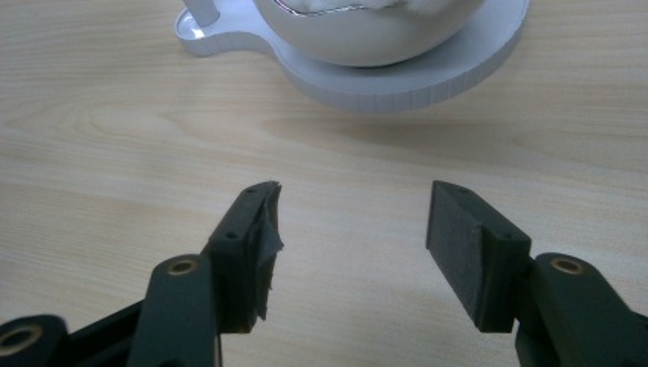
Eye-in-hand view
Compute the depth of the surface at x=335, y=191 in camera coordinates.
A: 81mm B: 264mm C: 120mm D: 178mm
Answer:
D
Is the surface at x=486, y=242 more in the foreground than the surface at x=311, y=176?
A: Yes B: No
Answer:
A
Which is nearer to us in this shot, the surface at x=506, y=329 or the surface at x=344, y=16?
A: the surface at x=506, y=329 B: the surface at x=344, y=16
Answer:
A
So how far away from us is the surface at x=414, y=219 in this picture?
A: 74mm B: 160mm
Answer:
B
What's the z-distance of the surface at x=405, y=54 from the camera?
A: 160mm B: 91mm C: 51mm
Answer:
A
